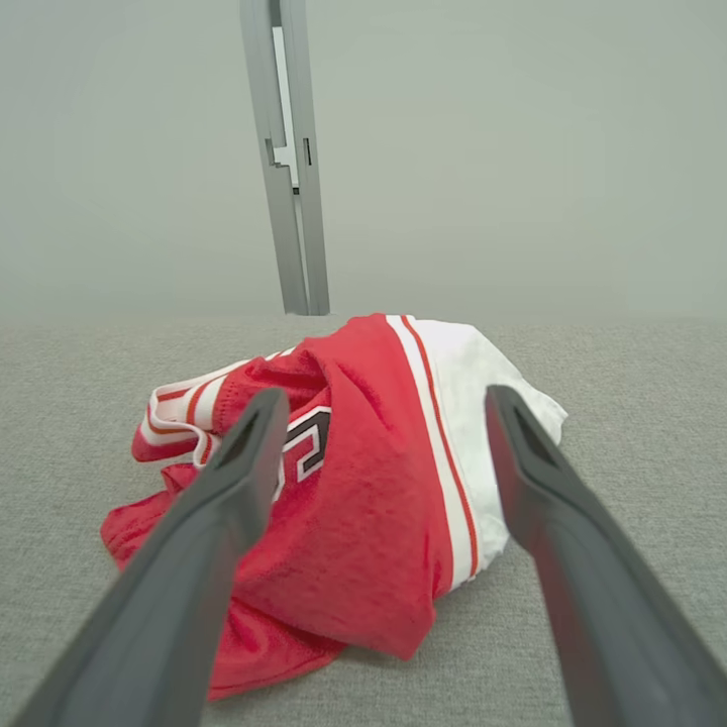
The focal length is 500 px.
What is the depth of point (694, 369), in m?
0.38
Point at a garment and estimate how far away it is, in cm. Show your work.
Position in the image: (388, 531)
Edges: (290, 348), (397, 655)
Size in pixels = sqrt((397 - 290)^2 + (655 - 348)^2) = 325 px
True size ≈ 12.9 cm
Depth = focal length * true size / size in pixels = 500 * 12.9 / 325 = 19.8 cm
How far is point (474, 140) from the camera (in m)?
0.67
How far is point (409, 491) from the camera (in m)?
0.19
